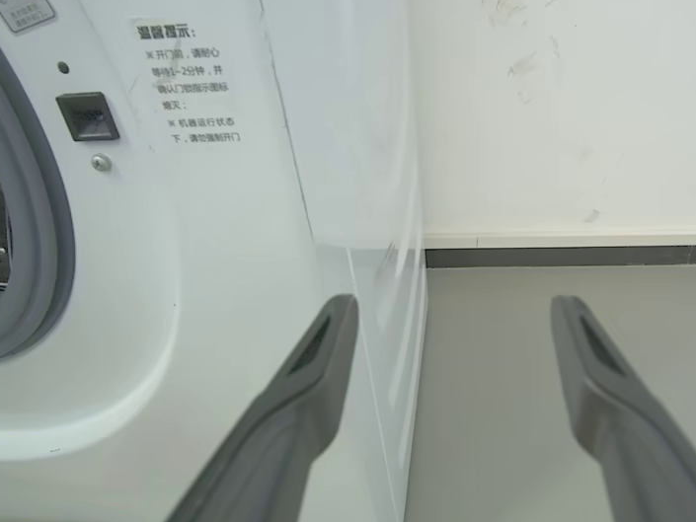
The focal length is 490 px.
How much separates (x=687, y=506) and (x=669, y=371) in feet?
2.41

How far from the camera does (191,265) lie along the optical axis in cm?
27.2

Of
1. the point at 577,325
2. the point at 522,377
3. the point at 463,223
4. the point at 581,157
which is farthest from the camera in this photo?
the point at 463,223

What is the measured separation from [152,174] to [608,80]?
723 millimetres

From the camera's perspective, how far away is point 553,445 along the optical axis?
1.913 feet

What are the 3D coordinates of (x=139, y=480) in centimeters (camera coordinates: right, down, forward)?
(-16.0, 17.1, 40.7)

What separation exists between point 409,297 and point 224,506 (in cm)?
55.4

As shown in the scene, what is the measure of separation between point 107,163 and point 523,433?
558mm

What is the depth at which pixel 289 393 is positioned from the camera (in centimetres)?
8.7

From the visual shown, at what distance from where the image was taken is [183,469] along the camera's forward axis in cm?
38.8

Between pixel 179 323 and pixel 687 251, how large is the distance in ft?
2.98

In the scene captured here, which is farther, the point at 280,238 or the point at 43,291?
the point at 43,291

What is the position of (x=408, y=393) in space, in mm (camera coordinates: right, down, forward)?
(72, 159, 583)

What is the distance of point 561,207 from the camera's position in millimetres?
852

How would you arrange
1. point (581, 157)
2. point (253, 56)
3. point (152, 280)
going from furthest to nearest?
1. point (581, 157)
2. point (152, 280)
3. point (253, 56)

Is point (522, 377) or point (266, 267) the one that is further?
point (522, 377)

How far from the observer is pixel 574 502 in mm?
514

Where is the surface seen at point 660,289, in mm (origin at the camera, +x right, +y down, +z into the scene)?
(562, 50, 795)

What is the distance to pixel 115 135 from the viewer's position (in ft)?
0.85

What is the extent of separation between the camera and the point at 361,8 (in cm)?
36.1

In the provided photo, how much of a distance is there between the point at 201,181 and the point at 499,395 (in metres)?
0.56

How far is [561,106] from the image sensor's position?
29.98 inches

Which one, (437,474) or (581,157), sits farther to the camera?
(581,157)
